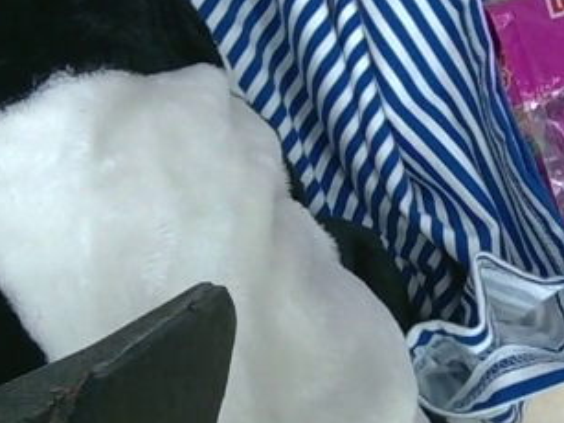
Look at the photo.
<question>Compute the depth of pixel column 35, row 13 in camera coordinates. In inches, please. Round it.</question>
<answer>8</answer>
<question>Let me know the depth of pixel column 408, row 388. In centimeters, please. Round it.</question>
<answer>23</answer>
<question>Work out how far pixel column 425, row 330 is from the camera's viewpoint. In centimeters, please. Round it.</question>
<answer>28</answer>
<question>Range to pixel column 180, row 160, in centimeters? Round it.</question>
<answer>21</answer>
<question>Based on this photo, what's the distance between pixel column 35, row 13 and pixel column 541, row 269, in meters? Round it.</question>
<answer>0.20</answer>
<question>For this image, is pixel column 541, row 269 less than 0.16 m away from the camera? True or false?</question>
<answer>False</answer>
